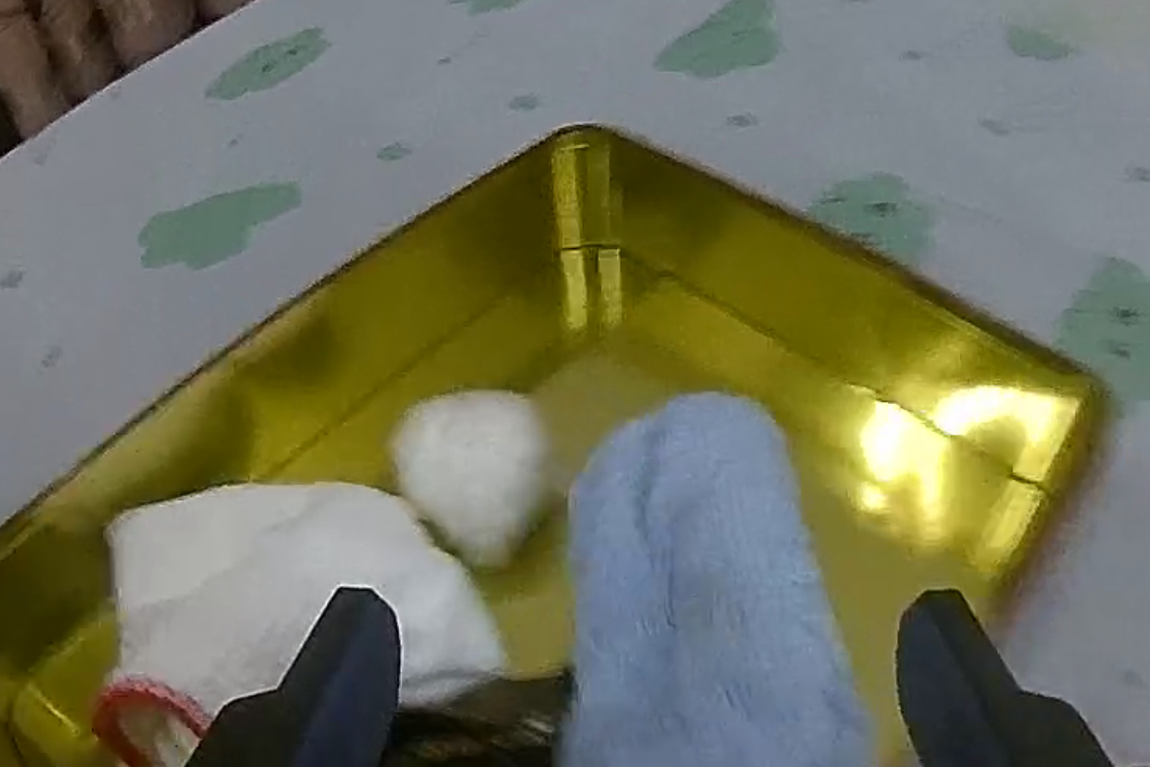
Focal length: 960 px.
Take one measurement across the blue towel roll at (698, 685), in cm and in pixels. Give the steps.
Actual size ≈ 4.7 cm
Edge pixels: (575, 685), (851, 685)
Apparent size = 851 - 575 = 276 px
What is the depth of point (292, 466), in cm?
24.4
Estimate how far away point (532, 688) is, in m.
0.186
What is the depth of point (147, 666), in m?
0.157
